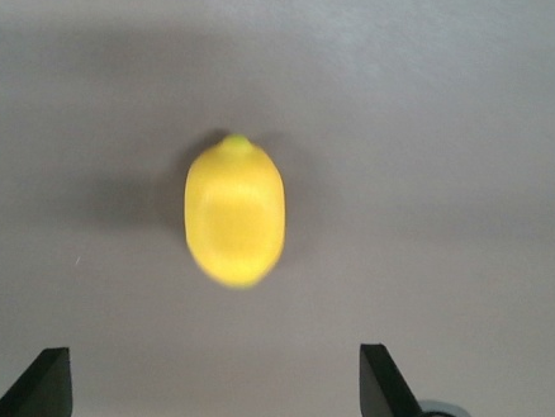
Q1. Where is the lemon seen at (236, 214) left-right relative to the gripper fingers, and how far? [cm]
A1. right: 0.6 cm

Q2. How far does the TCP still need to travel forward to reach the level of the lemon seen at (236, 214)? [cm]
A2. ~10.2 cm

Q3. In the gripper's frame, where vertically is the lemon seen at (236, 214) compared with the gripper's line of pointing? [cm]
A3. up: 2.7 cm

